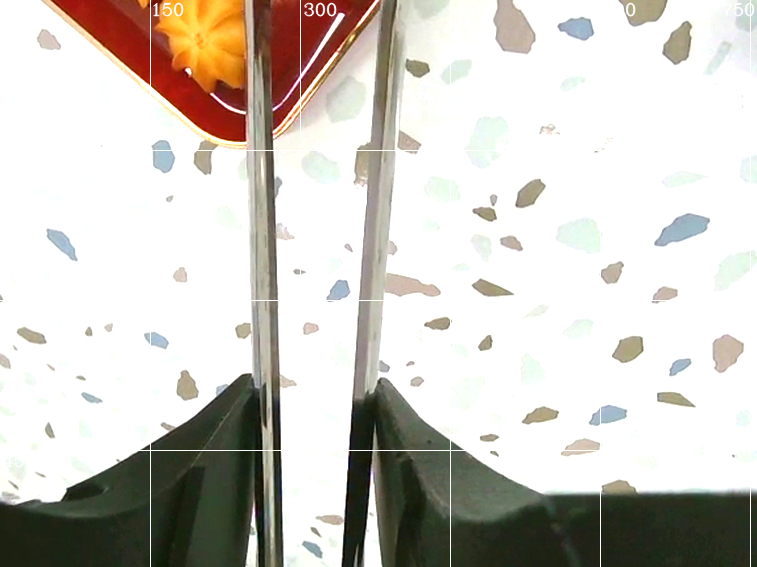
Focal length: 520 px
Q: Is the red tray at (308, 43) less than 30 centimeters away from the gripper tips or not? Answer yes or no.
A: Yes
